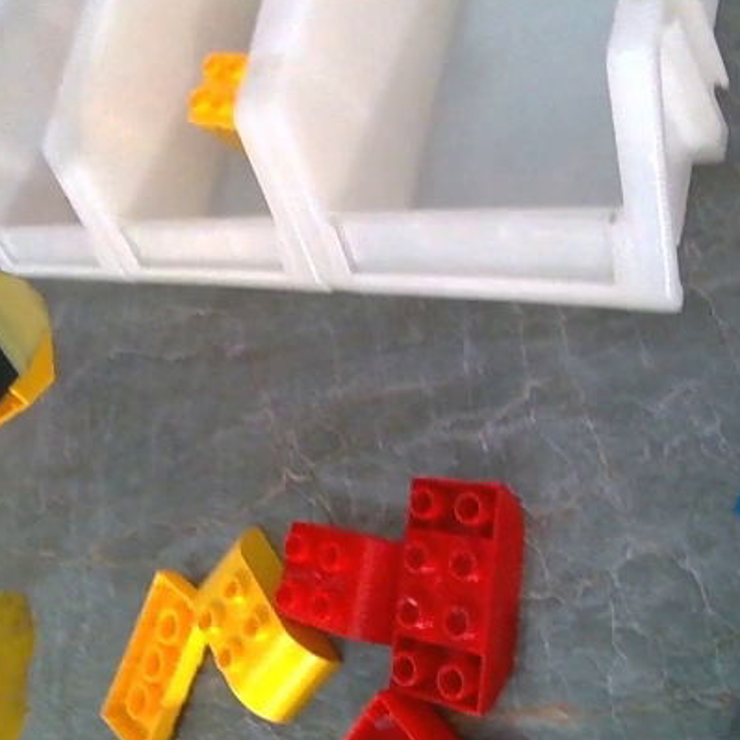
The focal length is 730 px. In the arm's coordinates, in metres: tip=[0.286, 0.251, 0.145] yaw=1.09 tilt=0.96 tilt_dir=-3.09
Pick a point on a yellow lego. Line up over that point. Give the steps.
Yellow lego: pixel (271, 657)
Going straight down, the gripper lands at: (684, 611)
Error right in the image ≈ -0.131 m
Error up in the image ≈ -0.014 m
Image right, in the arm's axes = (cos(yaw), sin(yaw)) = (cos(1.09), sin(1.09)) = (0.462, 0.887)
Image up, in the arm's axes = (-sin(yaw), cos(yaw)) = (-0.887, 0.462)
Move = error right × image right + error up × image up = -0.131 × (0.462, 0.887) + (-0.014) × (-0.887, 0.462) = (-0.048, -0.123) m
Target = tip + move = (0.286, 0.251) + (-0.048, -0.123) = (0.238, 0.128) m
Length of the move = √((-0.048)² + (-0.123)²) = 0.132 m
Lined up already (within 0.02 m)? 0.132 ≥ 0.02, so no
